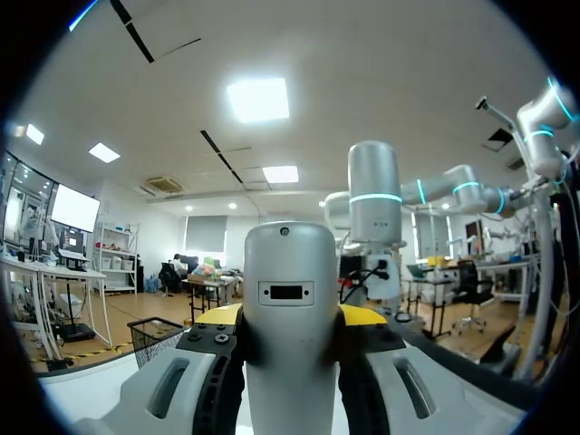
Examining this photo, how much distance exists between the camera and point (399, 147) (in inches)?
97.84

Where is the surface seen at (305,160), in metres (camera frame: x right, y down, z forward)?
(0.187, -1.060, 3.074)

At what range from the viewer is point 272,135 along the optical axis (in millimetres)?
2409

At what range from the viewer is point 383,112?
185.7 cm

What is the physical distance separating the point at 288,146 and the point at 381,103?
145.9 centimetres

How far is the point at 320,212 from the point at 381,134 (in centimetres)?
344.3

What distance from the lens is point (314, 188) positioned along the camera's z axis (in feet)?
13.66

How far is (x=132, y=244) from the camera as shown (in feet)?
11.91

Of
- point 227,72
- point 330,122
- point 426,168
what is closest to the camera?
point 227,72

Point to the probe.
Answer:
(291, 272)

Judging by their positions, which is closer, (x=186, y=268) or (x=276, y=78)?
(x=276, y=78)

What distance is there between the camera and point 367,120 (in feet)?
6.72

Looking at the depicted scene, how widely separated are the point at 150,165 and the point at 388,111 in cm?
391.1

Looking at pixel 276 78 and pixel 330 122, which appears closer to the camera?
pixel 276 78

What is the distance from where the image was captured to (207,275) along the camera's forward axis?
2.09 meters

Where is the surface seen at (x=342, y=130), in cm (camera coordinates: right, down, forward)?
(63.6, -125.5, 230.5)

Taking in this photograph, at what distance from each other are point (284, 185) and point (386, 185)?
383.9 centimetres

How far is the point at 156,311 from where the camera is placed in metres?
2.47
